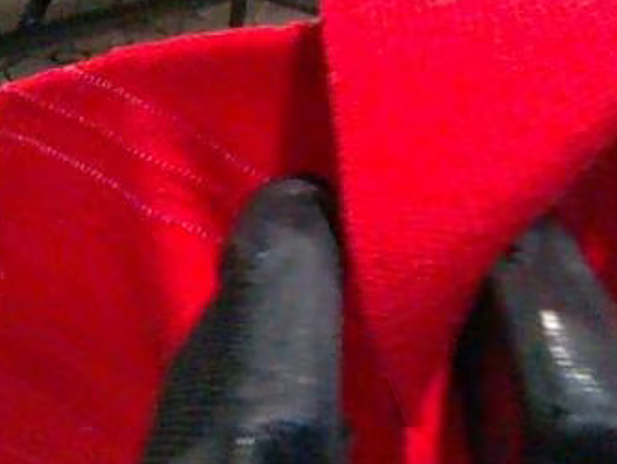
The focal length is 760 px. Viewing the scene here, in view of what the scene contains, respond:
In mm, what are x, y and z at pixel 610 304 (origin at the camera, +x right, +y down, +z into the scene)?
(26, 6, 64)

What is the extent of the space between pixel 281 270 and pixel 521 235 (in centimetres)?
2.3

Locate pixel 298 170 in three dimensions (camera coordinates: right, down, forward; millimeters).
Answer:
(-1, -8, 93)

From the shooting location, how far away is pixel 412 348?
2.74 inches

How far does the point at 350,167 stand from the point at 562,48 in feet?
0.075

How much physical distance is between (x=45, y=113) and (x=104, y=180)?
0.040 ft

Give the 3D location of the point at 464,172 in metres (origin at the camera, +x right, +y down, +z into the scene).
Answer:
(0.014, -0.005, 0.067)

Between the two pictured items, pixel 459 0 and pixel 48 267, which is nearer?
pixel 459 0

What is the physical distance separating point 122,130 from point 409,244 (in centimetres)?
5.2

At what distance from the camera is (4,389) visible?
114mm

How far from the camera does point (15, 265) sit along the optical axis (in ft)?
0.353

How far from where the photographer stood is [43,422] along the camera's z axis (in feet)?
0.377

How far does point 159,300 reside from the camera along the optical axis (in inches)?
4.11

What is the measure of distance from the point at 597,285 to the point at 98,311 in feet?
0.228

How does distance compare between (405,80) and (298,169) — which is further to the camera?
(298,169)

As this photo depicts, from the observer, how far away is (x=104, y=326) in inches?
4.26

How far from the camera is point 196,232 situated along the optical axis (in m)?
0.103

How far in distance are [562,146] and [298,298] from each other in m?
0.028

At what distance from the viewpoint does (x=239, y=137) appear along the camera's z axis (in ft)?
0.325

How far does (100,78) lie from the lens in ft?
0.330

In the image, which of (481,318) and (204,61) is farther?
(204,61)
